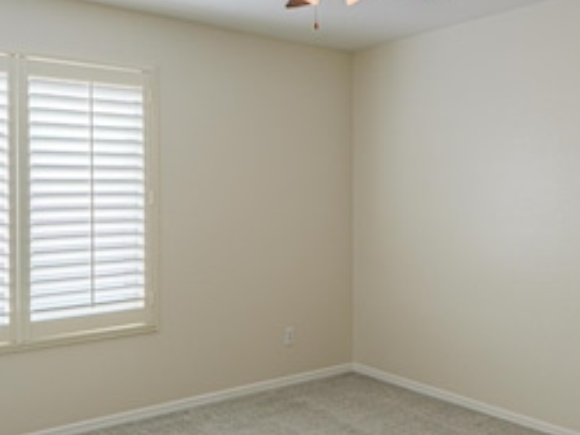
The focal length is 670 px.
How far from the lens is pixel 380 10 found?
161 inches

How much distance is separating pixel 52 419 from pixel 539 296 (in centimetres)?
291

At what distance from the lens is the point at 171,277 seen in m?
4.32

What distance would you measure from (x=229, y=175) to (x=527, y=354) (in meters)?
2.20

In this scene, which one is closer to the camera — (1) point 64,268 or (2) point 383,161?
(1) point 64,268

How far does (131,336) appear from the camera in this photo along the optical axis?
4.16 metres

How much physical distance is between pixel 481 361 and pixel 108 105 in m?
2.83

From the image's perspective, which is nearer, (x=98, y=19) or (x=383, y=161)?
(x=98, y=19)

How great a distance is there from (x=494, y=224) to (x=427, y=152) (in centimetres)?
74

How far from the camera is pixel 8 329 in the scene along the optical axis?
3696 mm

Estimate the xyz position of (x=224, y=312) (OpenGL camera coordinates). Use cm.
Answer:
(-44, -64, -458)

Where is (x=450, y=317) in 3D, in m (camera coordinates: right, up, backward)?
(1.08, -0.67, -4.54)

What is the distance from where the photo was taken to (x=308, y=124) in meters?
5.00

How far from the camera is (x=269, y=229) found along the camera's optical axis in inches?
189

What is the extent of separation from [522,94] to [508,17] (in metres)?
0.49

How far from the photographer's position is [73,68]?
3893mm

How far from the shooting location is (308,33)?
183 inches

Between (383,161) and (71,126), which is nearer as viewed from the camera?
(71,126)

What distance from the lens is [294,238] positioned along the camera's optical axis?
16.2 feet

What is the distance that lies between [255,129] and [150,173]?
2.85 ft

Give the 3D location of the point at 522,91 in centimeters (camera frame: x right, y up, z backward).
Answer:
(141, 76, -406)
